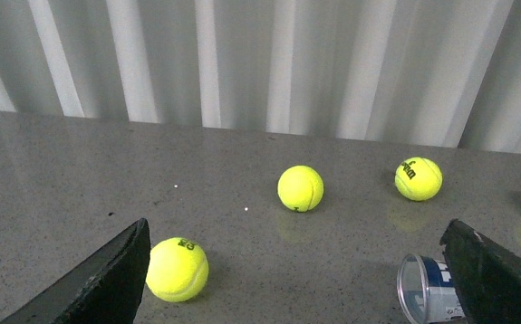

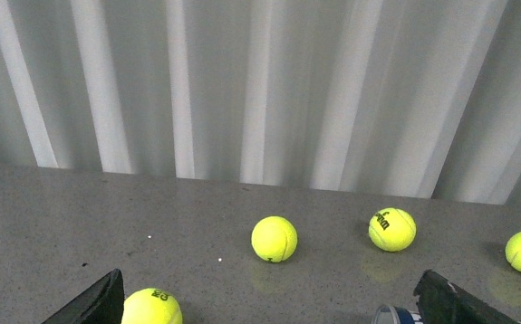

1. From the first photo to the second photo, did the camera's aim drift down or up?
up
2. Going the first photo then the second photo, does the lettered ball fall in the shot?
yes
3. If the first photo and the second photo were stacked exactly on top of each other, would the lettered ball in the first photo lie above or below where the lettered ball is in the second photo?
above
